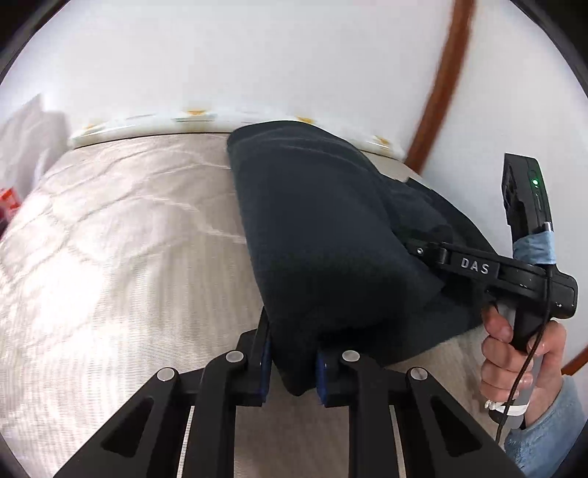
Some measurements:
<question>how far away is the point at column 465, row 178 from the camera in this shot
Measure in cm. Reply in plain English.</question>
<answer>The depth of the point at column 465, row 178 is 50.1 centimetres.</answer>
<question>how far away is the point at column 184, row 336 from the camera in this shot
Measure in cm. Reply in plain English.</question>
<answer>The depth of the point at column 184, row 336 is 12.9 centimetres.</answer>
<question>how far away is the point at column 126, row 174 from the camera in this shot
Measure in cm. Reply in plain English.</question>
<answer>The depth of the point at column 126, row 174 is 24.4 centimetres.</answer>
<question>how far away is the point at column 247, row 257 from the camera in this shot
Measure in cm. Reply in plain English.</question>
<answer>The depth of the point at column 247, row 257 is 19.1 centimetres.</answer>
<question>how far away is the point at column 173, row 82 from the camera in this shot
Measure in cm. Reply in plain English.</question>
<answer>The depth of the point at column 173, row 82 is 30.8 centimetres.</answer>
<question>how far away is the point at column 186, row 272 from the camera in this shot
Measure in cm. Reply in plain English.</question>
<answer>The depth of the point at column 186, row 272 is 16.6 centimetres.</answer>
